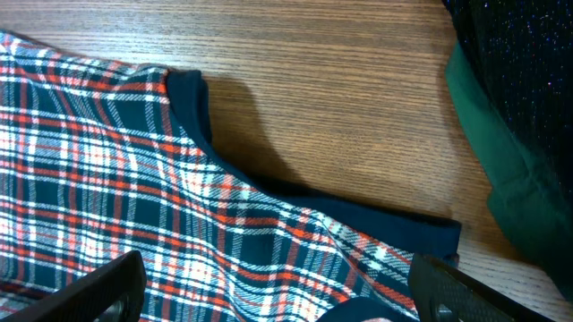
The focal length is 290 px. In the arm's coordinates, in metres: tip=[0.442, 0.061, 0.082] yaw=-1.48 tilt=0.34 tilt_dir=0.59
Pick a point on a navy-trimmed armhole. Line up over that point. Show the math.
Navy-trimmed armhole: at (423, 233)
Going straight down, the gripper lands at: (306, 203)
Offset right in the picture ≈ 0.064 m
Offset up in the picture ≈ -0.013 m
Picture right, in the arm's axes = (cos(yaw), sin(yaw)) = (cos(-1.48), sin(-1.48)) = (0.091, -0.996)
Picture up, in the arm's axes = (-sin(yaw), cos(yaw)) = (0.996, 0.091)
Move = offset right × picture right + offset up × picture up = 0.064 × (0.091, -0.996) + (-0.013) × (0.996, 0.091) = (-0.007, -0.065) m
Target = tip + move = (0.442, 0.061) + (-0.007, -0.065) = (0.435, -0.004) m
Length of the move = √((-0.007)² + (-0.065)²) = 0.065 m
Already lined up (within 0.02 m)? 0.065 ≥ 0.02, so no
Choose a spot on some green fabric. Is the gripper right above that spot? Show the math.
Green fabric: at (530, 209)
Going straight down, the gripper lands at: (306, 203)
Offset right in the picture ≈ 0.119 m
Offset up in the picture ≈ 0.002 m
Picture right, in the arm's axes = (cos(yaw), sin(yaw)) = (cos(-1.48), sin(-1.48)) = (0.091, -0.996)
Picture up, in the arm's axes = (-sin(yaw), cos(yaw)) = (0.996, 0.091)
Move = offset right × picture right + offset up × picture up = 0.119 × (0.091, -0.996) + 0.002 × (0.996, 0.091) = (0.013, -0.118) m
Target = tip + move = (0.442, 0.061) + (0.013, -0.118) = (0.455, -0.057) m
Length of the move = √(0.013² + (-0.118)²) = 0.119 m
Lined up (within 0.02 m)? 0.119 ≥ 0.02, so no
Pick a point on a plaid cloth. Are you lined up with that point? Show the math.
Plaid cloth: at (114, 188)
Going straight down, the gripper lands at: (306, 203)
Offset right in the picture ≈ -0.141 m
Offset up in the picture ≈ -0.002 m
Picture right, in the arm's axes = (cos(yaw), sin(yaw)) = (cos(-1.48), sin(-1.48)) = (0.091, -0.996)
Picture up, in the arm's axes = (-sin(yaw), cos(yaw)) = (0.996, 0.091)
Move = offset right × picture right + offset up × picture up = -0.141 × (0.091, -0.996) + (-0.002) × (0.996, 0.091) = (-0.015, 0.140) m
Target = tip + move = (0.442, 0.061) + (-0.015, 0.140) = (0.427, 0.201) m
Length of the move = √((-0.015)² + 0.140²) = 0.141 m
Lined up (within 0.02 m)? 0.141 ≥ 0.02, so no
